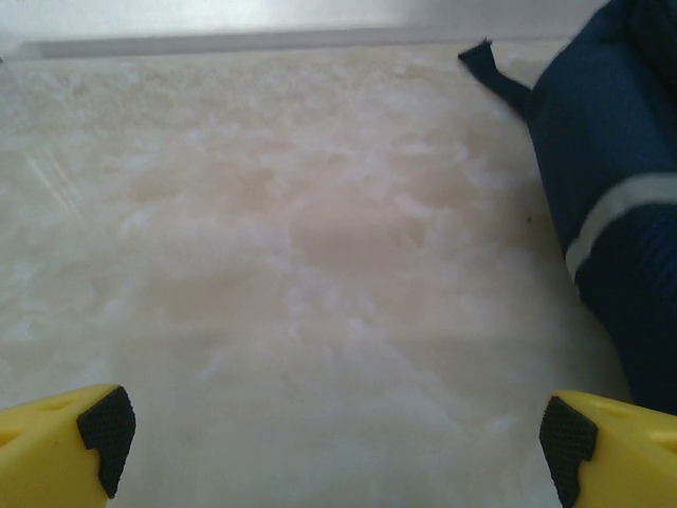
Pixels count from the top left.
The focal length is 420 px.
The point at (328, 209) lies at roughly 9 inches from the camera.
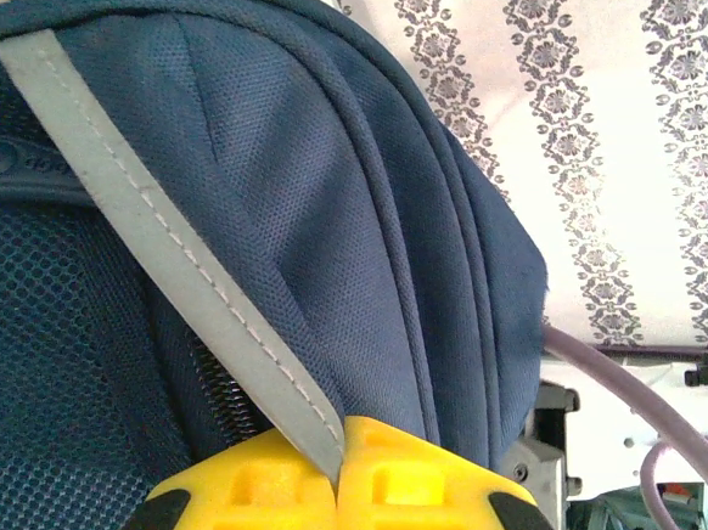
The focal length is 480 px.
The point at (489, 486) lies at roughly 3 inches from the camera.
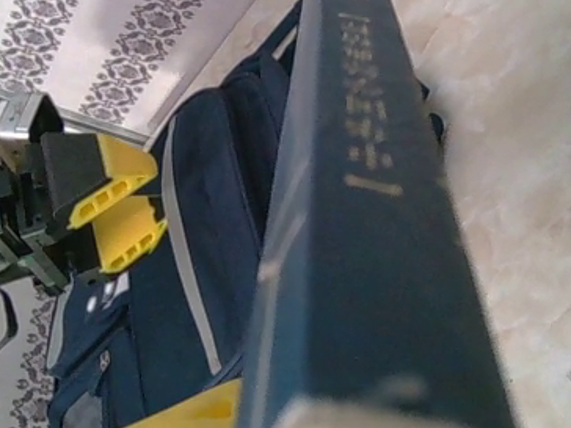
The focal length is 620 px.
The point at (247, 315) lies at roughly 14 inches from the camera.
